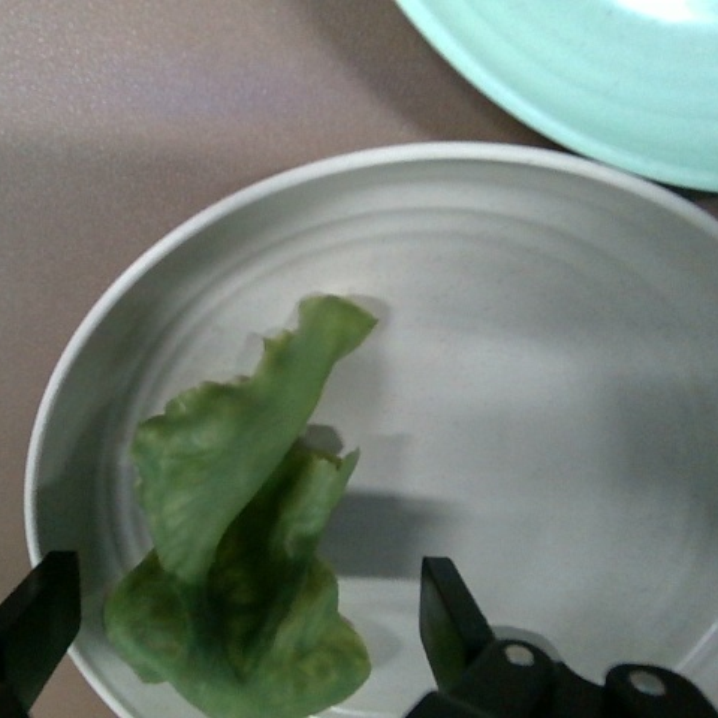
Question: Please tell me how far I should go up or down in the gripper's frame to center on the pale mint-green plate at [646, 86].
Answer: You need 12.2 centimetres up.

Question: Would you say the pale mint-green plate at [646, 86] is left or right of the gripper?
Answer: Right, that's it.

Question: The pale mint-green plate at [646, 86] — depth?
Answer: Around 11.5 centimetres.

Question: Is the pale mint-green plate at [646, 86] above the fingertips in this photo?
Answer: Yes.

